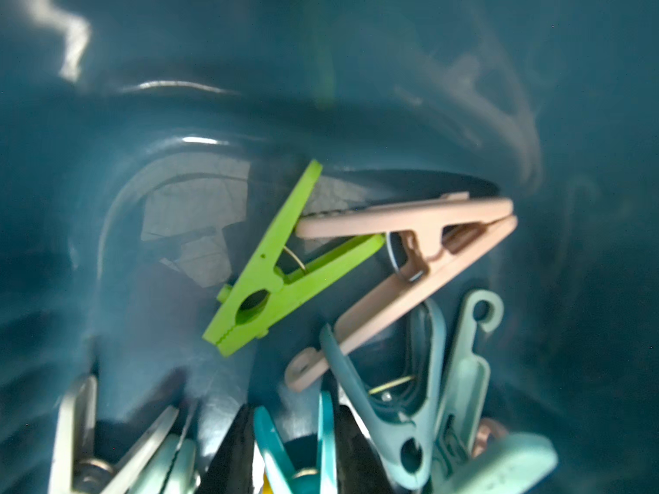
Give me the in-plane correction for aiming the gripper at the pink clothespin seen at (x=419, y=253). Use a full sentence. -> The planar move that aligns the end effector with the pink clothespin seen at (x=419, y=253) is 33mm to the right and 53mm up.
How far does the arm still need to advance before the fingertips are even with the pink clothespin seen at (x=419, y=253)? Use a full sentence. -> Counting only the direction the gripper points, the pink clothespin seen at (x=419, y=253) is ahead of the jaw tips by 9mm.
Compute the x-y correction (end-effector frame, no approach) needed to point the gripper at the green clothespin seen at (x=275, y=274). Use a full sentence. -> For a straight-on approach to the green clothespin seen at (x=275, y=274), shift the end effector 6mm to the left and 48mm up.
Which direction and how far sideways to align the fingertips with the teal clothespin seen at (x=327, y=454)? Use a full sentence. -> Relative to the jaws, the side-to-side position of the teal clothespin seen at (x=327, y=454) is 9mm to the right.
